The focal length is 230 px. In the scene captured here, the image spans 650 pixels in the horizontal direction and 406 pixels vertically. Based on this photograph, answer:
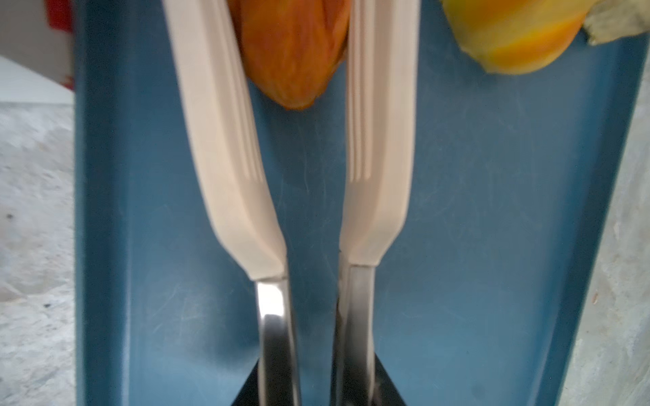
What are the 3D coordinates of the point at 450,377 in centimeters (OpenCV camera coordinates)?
(8.4, 9.0, 13.9)

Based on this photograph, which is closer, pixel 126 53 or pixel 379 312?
pixel 126 53

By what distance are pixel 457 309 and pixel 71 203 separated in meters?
0.187

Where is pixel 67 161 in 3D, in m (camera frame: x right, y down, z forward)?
(-0.088, -0.020, 0.082)

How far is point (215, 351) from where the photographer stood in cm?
10.0

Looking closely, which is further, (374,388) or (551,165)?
(551,165)

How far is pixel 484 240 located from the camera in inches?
5.12

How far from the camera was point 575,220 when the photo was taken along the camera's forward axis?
0.150 meters

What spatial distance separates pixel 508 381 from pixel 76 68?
0.268m

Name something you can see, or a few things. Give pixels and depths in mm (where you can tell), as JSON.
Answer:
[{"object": "reddish loaf", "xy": [294, 52]}, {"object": "blue tray", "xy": [493, 210], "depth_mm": 128}]

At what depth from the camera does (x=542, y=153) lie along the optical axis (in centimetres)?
13.3

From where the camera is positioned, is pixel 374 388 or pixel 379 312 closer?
pixel 374 388

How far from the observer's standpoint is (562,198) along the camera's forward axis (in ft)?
0.469

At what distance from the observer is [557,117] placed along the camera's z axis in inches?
5.18

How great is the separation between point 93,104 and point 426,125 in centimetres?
13.0

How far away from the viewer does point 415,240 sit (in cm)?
11.7

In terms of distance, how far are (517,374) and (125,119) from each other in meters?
0.259

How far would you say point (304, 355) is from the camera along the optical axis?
110 millimetres
